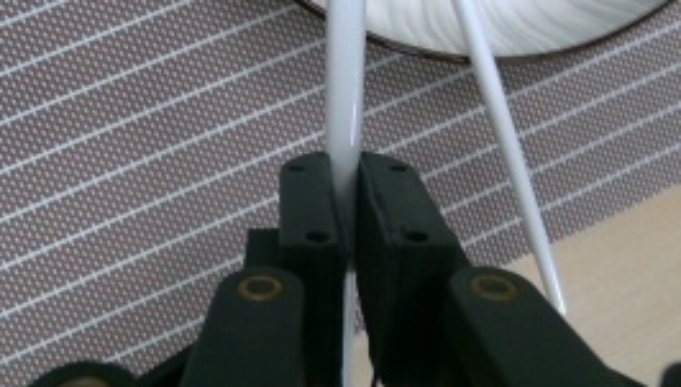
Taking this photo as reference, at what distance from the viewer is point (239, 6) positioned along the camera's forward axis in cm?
16.1

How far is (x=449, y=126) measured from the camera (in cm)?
17.8

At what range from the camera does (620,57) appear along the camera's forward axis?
18.8cm

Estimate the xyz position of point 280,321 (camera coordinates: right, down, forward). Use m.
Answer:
(-0.007, 0.015, 0.066)

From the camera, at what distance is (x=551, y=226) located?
0.622 feet

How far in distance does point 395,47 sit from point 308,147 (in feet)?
0.15

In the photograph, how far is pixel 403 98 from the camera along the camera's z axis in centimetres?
17.4

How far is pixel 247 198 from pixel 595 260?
0.12 meters

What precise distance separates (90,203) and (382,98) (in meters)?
0.09

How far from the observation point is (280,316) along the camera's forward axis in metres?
0.07

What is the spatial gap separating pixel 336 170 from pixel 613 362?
0.15m

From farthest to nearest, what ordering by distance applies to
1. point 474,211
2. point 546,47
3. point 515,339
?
point 474,211 → point 546,47 → point 515,339

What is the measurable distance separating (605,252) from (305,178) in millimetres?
139

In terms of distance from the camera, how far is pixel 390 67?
172 millimetres

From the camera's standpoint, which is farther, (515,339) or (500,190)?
(500,190)

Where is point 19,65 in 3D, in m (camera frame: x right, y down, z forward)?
(-0.092, -0.037, 0.150)

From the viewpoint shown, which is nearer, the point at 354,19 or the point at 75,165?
the point at 354,19

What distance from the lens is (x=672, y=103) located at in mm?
193

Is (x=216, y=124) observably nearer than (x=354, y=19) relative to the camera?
No

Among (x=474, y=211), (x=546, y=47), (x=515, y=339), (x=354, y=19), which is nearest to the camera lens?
(x=515, y=339)

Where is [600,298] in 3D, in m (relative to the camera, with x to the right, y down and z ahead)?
(0.088, 0.035, 0.197)

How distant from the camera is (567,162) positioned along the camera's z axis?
0.19 m
